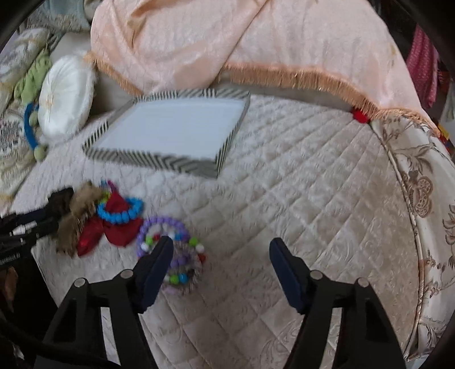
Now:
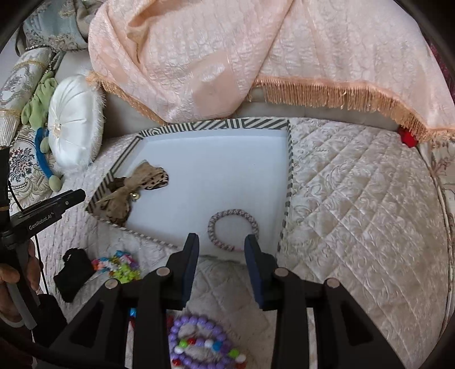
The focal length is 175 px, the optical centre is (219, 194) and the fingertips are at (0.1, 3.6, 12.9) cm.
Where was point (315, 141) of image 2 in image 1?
[268, 109]
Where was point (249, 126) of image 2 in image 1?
[219, 95]
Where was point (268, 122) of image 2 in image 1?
[234, 93]
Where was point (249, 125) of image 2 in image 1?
[220, 94]
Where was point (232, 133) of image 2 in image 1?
[203, 102]
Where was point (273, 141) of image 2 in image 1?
[234, 107]
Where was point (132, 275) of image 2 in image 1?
[111, 197]
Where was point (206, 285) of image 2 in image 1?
[173, 195]
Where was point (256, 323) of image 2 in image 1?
[214, 219]
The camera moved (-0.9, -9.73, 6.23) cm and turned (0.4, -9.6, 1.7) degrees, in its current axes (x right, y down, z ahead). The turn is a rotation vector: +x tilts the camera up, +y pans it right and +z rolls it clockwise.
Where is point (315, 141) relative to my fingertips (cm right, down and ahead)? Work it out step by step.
Same point in image 1: (268, 109)
Lens distortion: too large to triangulate
Depth ≈ 25.6 cm
Right of the camera ≈ 16.4 cm
Down from the camera ≈ -9.0 cm
From the fingertips = (right, down, depth) − fingertips = (16.4, -9.0, 25.6) − (0.1, 3.6, 12.9) = (16.3, -12.6, 12.7) cm
Would the fingertips close on that exact spot? no
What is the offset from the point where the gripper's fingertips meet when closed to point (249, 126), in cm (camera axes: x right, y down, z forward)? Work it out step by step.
Same point in image 1: (219, 95)
Lens distortion: too large to triangulate
Depth ≈ 28.3 cm
Right of the camera ≈ 5.1 cm
Down from the camera ≈ -11.8 cm
From the fingertips = (right, down, depth) − fingertips = (5.1, -11.8, 28.3) − (0.1, 3.6, 12.9) = (5.0, -15.4, 15.4) cm
Would the fingertips close on that exact spot? no
